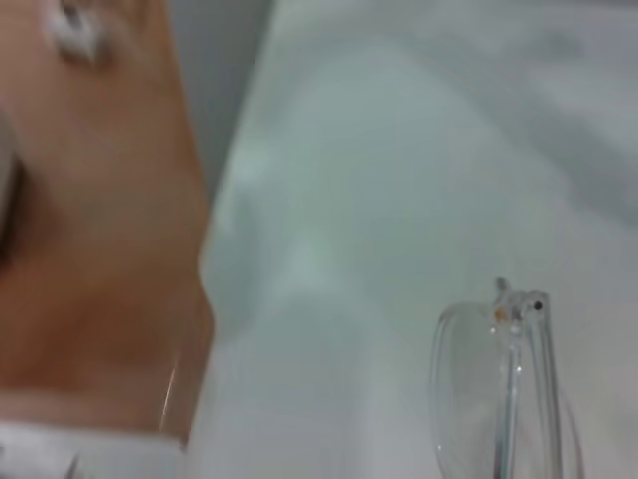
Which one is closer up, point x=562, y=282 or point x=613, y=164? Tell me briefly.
Comparing how far point x=562, y=282 and point x=613, y=164 are from the camera, the nearer is point x=562, y=282.
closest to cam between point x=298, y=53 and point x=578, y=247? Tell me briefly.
Between point x=298, y=53 and point x=578, y=247, the one that comes first in depth is point x=578, y=247.
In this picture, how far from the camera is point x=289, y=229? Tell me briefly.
From the lens, point x=289, y=229 is about 48.2 cm away.
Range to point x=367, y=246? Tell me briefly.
Point x=367, y=246 appears at a camera distance of 47.5 cm.
